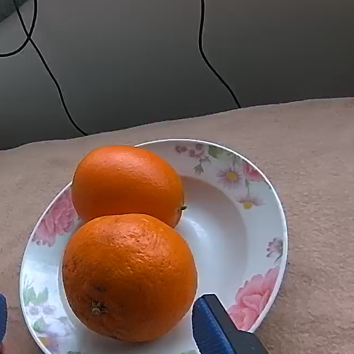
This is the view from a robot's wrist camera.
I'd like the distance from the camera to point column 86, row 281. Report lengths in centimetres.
15.6 centimetres

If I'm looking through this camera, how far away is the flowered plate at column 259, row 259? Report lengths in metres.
0.186 metres

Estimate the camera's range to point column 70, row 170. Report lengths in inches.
12.8 inches

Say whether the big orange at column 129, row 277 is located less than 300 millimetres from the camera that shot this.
yes

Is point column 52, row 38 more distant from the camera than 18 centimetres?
yes

